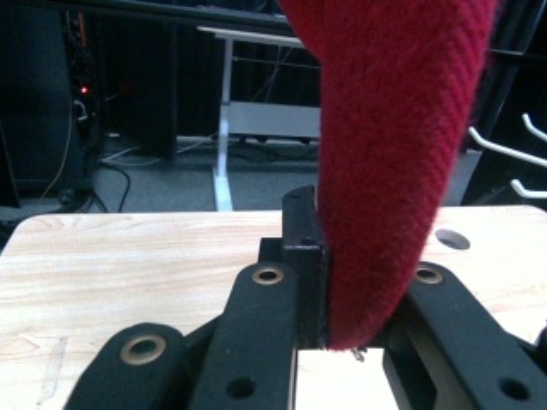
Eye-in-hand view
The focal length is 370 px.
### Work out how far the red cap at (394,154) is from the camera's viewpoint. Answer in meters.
0.061 meters

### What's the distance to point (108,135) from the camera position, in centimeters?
197.5 centimeters

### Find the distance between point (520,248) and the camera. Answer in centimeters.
51.9 centimeters

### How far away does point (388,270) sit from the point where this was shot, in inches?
2.8 inches

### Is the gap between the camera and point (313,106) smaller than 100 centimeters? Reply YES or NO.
NO

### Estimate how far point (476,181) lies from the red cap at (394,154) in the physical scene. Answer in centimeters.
172.6 centimeters

